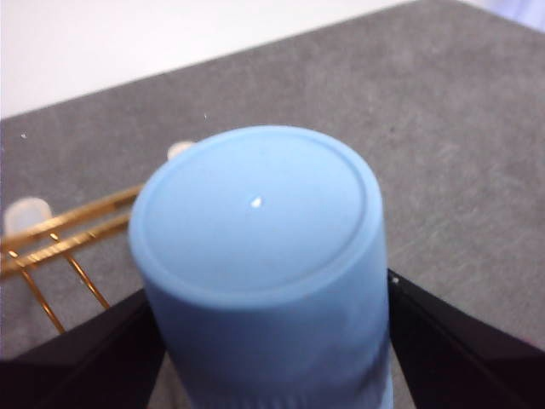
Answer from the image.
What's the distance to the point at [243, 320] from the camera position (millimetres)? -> 72
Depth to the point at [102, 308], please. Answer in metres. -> 0.317
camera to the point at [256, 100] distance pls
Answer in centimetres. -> 52.3
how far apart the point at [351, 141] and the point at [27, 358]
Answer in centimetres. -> 41.4
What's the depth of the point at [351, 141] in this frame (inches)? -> 17.9
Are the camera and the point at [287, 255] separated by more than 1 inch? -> Yes.
